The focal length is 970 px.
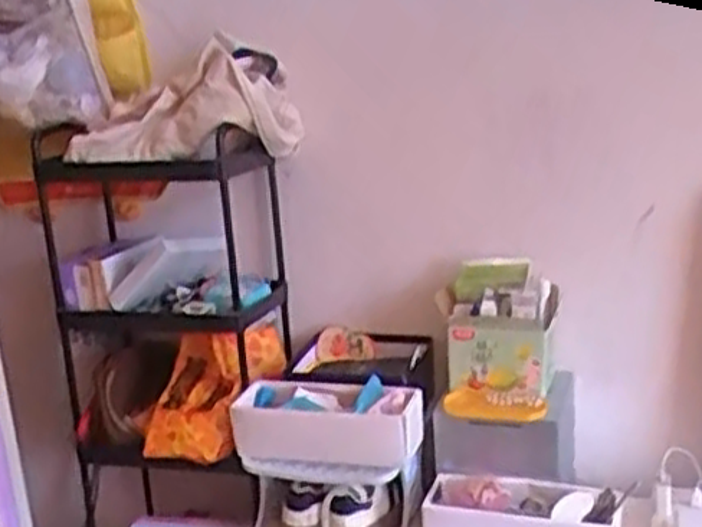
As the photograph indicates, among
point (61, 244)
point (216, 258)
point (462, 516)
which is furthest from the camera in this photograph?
point (61, 244)

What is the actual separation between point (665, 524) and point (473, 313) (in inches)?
16.38

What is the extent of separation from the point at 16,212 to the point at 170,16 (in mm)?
479

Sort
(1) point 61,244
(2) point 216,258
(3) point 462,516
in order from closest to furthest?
(3) point 462,516 < (2) point 216,258 < (1) point 61,244

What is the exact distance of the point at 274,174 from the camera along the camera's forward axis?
156.1 centimetres

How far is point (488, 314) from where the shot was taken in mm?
1443

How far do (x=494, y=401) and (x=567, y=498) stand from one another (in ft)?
0.59

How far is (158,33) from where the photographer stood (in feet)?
5.09

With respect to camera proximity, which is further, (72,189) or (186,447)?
(72,189)

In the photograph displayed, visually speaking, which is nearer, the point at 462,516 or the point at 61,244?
the point at 462,516

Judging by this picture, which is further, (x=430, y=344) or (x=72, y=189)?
(x=72, y=189)

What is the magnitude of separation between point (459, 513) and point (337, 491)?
7.01 inches

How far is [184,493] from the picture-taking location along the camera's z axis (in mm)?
1707

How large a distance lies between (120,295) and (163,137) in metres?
0.25

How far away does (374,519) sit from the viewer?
141.4cm

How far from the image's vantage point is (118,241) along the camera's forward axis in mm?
1709

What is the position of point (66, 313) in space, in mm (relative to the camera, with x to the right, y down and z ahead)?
(-446, 78, 1552)

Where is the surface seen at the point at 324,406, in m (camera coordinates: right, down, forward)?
(-0.039, 0.209, 1.427)

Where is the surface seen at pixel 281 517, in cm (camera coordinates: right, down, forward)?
(-10.3, 37.6, 144.7)

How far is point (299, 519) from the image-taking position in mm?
1429

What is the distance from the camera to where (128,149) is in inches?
57.56

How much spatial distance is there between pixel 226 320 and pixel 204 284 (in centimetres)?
6.5

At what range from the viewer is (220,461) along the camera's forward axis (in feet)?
4.82
